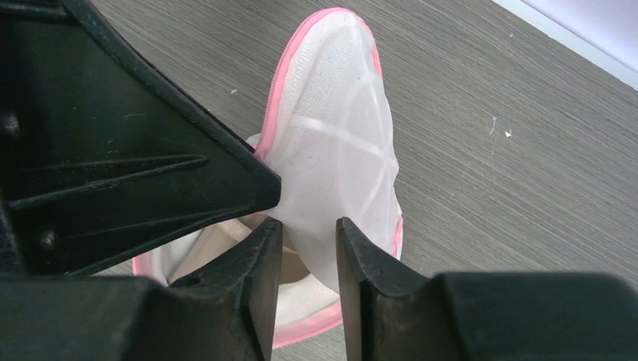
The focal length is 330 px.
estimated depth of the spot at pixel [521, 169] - 30.8 centimetres
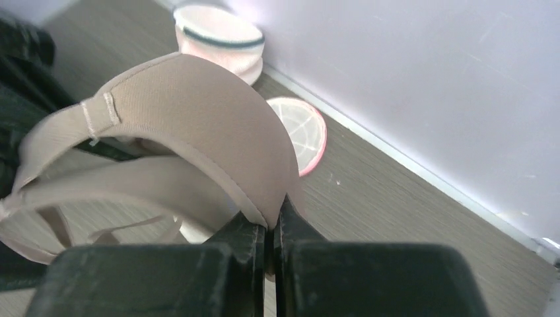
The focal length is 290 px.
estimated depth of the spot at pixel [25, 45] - 39.5 centimetres
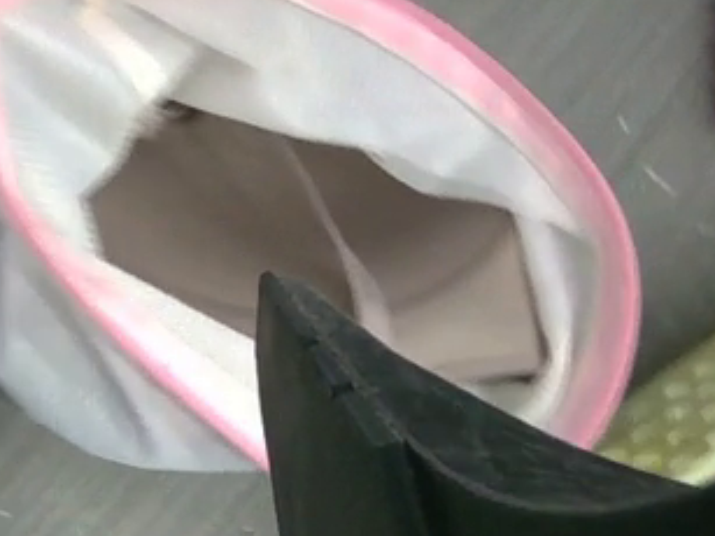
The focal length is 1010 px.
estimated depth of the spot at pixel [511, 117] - 27.7 centimetres
